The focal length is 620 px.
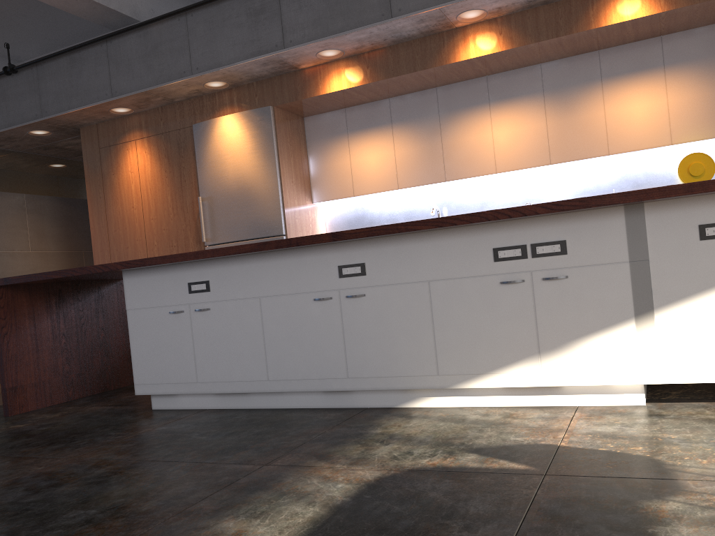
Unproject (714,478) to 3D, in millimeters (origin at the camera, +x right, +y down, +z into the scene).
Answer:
(992, 591, 1854)

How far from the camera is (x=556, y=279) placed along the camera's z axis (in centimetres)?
289

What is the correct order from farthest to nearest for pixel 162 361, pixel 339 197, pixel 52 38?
pixel 52 38 > pixel 339 197 > pixel 162 361

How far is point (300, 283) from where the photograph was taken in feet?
11.3

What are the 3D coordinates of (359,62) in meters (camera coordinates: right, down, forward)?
(-0.22, -1.97, 5.54)

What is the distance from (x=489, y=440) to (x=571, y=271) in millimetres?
890

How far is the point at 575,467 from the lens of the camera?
6.79ft

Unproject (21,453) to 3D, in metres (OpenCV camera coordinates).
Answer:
(-1.83, 0.87, 3.13)

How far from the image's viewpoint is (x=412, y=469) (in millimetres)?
2231

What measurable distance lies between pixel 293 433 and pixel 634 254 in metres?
1.78

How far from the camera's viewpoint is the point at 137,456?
2.83m

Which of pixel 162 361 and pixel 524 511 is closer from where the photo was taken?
pixel 524 511

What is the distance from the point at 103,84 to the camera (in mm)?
6123

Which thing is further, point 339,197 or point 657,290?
point 339,197

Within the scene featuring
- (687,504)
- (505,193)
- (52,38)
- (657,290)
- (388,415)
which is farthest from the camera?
(52,38)

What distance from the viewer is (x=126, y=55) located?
19.6 feet

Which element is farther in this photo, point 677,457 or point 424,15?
point 424,15

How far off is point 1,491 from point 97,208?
5.01 metres

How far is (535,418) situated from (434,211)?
333cm

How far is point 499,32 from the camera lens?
5034 millimetres

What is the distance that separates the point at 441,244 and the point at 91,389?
336cm

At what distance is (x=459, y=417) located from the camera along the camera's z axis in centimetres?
295

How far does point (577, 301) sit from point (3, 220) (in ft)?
22.7
